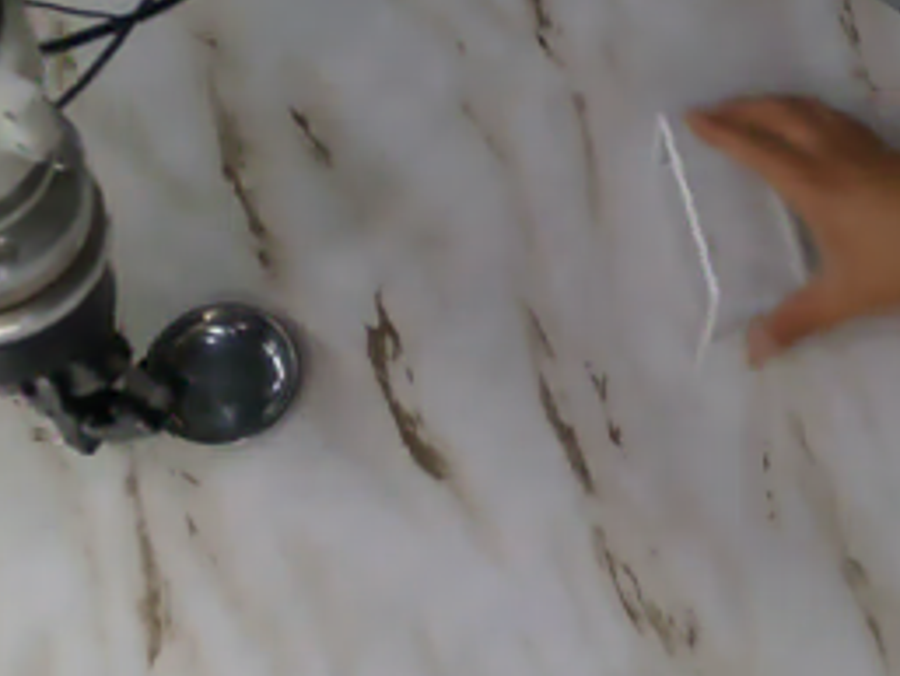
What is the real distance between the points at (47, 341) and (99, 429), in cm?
9.2
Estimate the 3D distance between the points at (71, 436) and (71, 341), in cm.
12.2
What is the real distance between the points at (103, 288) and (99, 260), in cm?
1.3
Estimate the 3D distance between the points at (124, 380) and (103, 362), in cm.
1.2
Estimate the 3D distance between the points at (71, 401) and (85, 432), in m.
0.049
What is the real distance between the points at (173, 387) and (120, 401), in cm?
2.3
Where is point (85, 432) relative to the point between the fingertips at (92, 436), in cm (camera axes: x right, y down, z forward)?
0.3, -0.5, -2.3
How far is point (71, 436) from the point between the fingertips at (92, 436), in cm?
2.4
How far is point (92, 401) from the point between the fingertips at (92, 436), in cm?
5.4
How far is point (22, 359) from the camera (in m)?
0.622
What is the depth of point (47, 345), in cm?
62.2
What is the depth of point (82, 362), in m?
0.649
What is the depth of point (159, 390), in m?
0.671
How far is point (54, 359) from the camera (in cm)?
63.1
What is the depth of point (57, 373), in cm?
66.5
